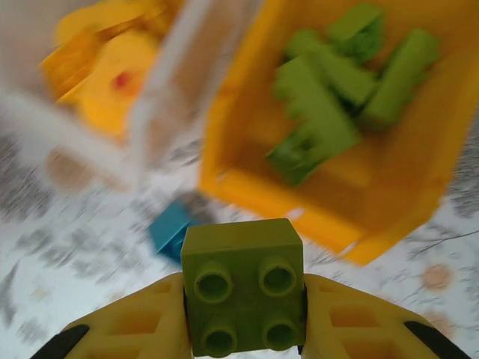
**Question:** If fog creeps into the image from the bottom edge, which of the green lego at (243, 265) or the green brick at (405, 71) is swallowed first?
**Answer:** the green lego

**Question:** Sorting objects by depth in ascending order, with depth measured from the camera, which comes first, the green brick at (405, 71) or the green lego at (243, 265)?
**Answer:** the green lego

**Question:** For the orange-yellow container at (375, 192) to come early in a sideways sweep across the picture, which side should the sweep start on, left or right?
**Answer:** right

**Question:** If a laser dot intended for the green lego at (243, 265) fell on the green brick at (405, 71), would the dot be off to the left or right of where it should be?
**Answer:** right

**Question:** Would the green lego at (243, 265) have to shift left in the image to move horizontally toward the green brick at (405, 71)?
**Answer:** no

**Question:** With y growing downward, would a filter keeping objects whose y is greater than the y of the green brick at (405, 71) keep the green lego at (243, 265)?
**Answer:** yes

